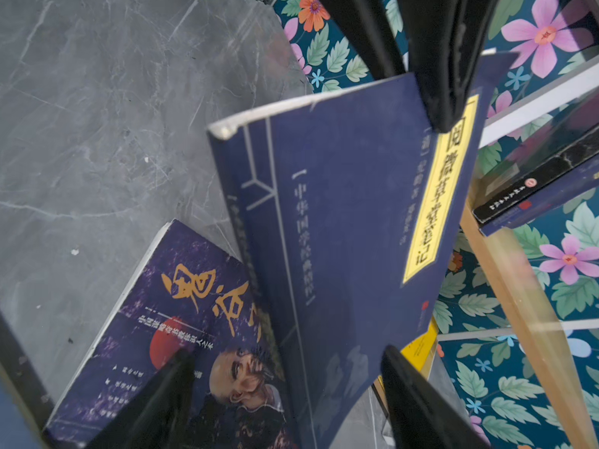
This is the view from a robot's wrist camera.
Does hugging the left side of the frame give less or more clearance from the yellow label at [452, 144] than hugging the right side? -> more
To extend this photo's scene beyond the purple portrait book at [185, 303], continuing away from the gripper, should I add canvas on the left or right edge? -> left
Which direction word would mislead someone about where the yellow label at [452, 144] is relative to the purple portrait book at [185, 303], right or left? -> left
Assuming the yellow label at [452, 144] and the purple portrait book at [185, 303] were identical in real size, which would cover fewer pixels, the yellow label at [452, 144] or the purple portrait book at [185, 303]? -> the purple portrait book
